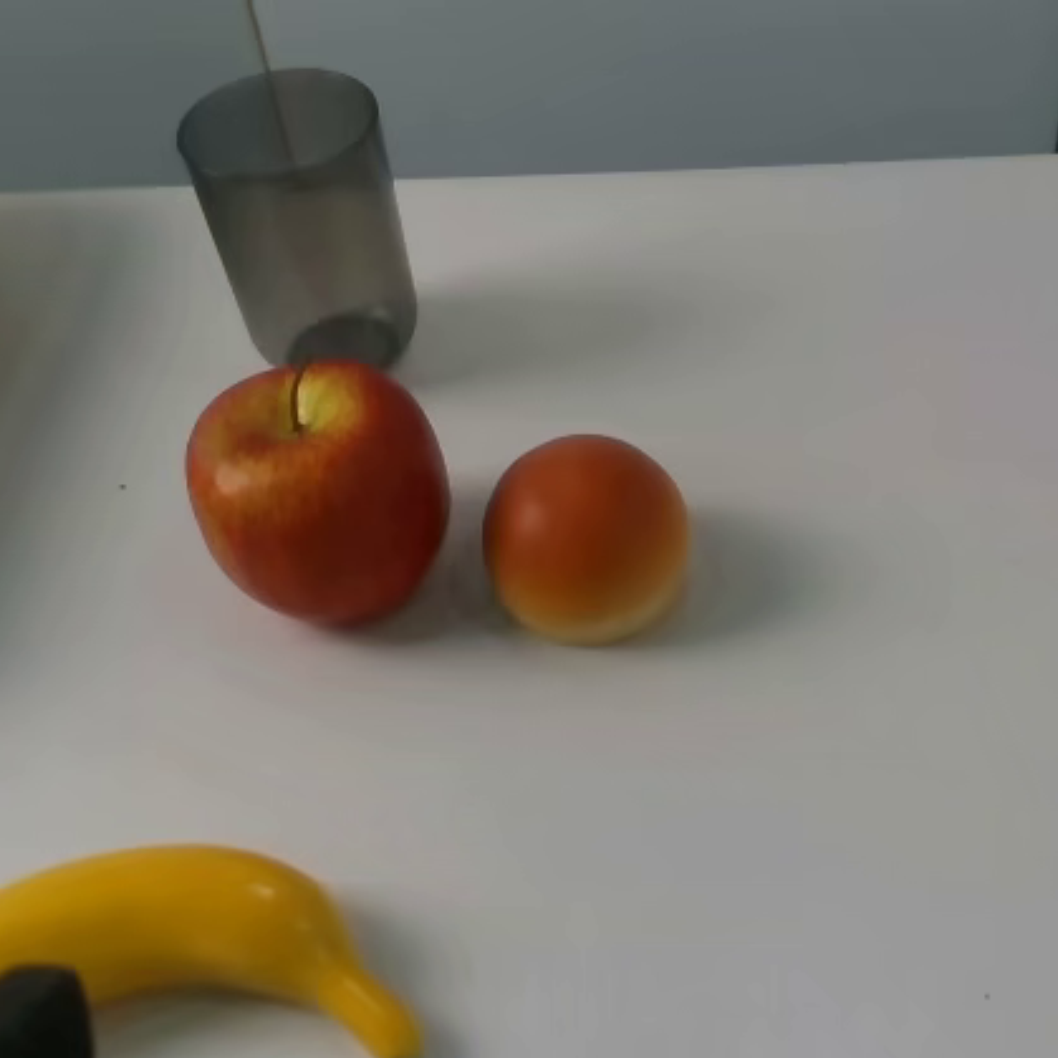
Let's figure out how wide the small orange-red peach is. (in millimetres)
In reality, the small orange-red peach is 62 mm wide.
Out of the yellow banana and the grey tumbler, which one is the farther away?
Between the yellow banana and the grey tumbler, the one lying at greater depth is the grey tumbler.
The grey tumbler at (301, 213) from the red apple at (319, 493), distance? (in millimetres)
Going straight from the grey tumbler to the red apple covers 124 mm.
